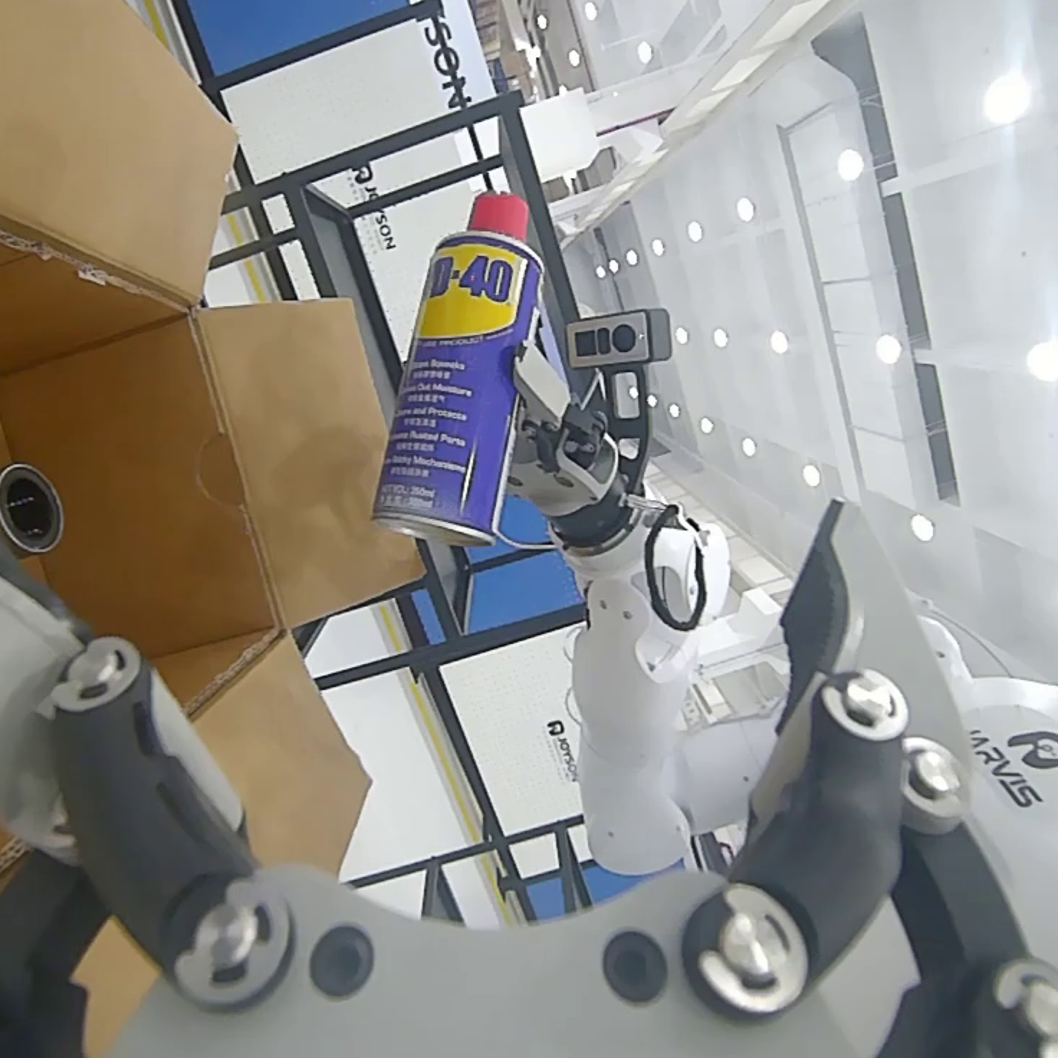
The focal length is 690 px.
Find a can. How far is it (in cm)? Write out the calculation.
Pixel: (459, 381)
Edges: (410, 353), (516, 377)
Apparent span = √((516 − 410)² + (377 − 353)²) = 109 px
Physical span ≈ 5.6 cm
Depth = focal length × physical span / apparent span = 690 × 5.6 / 109 = 35.4 cm
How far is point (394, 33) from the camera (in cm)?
277.2
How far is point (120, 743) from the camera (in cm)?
7.6
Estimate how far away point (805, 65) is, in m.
4.87
